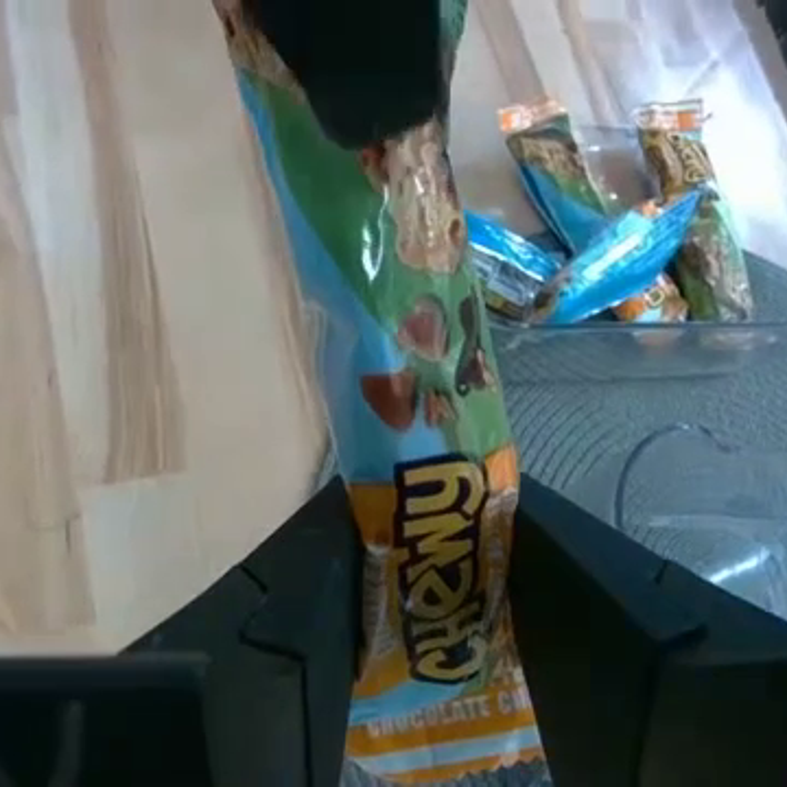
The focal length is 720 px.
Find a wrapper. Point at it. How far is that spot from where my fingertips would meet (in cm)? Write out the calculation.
Where the fingertips would meet: pixel (445, 511), depth ≈ 10.9 cm
Wrapper: pixel (368, 204), depth ≈ 8.1 cm
Ahead = object depth - fingertip depth = 8.1 - 10.9 = -2.8 cm
Right of the fingertips ≈ -1.1 cm
Down from the fingertips ≈ -3.9 cm
Straight-line distance = √(ahead² + right² + down²) = √((-2.8)² + (-1.1)² + (-3.9)²) = 4.9 cm
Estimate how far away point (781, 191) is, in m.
0.412
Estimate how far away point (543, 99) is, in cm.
35.3
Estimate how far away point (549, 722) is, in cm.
8.4
